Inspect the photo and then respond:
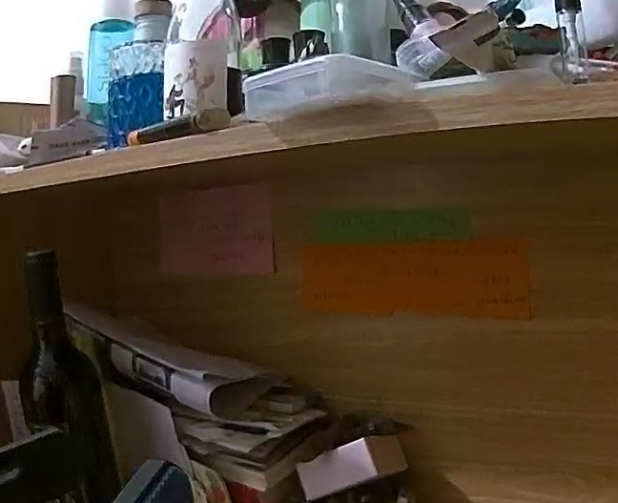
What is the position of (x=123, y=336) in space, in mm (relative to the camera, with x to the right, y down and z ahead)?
(-165, 70, 498)

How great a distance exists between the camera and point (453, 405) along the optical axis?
0.488m

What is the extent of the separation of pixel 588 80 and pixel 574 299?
256 millimetres

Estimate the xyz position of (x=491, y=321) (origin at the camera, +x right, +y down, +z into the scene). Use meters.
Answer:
(0.149, 0.057, 0.465)

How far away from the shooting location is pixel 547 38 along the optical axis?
0.245 metres

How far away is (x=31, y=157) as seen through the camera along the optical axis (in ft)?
1.383

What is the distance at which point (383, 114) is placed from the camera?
0.263m

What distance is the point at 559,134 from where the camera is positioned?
27.7cm

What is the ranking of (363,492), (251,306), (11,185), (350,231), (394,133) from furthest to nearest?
(251,306) → (350,231) → (363,492) → (11,185) → (394,133)

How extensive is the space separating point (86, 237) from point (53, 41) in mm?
317

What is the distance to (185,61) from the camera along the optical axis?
1.177 ft

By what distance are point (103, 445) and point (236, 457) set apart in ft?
0.370

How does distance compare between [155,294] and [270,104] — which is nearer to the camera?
[270,104]

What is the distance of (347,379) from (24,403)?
0.292 meters

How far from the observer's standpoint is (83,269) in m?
0.641

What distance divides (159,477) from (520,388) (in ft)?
1.362

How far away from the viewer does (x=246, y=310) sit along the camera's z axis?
23.11 inches

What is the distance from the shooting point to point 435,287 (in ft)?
1.597

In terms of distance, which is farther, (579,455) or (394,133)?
(579,455)

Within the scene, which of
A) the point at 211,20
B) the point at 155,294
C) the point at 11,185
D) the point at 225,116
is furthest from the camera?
the point at 155,294

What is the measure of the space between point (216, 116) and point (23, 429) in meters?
0.395

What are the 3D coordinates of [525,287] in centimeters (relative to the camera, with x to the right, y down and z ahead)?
(17.2, 2.8, 44.8)
